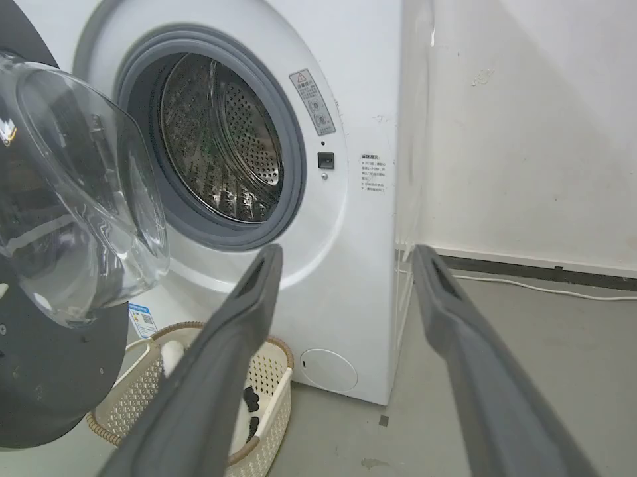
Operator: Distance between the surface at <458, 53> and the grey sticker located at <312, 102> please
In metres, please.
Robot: Around 0.545 m, point to point.
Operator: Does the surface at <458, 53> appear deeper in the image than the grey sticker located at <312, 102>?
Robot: Yes
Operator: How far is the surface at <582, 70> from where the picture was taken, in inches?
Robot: About 26.1 in.
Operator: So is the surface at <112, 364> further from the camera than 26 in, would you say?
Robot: No
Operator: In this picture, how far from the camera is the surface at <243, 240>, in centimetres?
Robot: Around 55.8 cm.
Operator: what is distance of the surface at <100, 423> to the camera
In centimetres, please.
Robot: The surface at <100, 423> sits about 50.0 cm away.
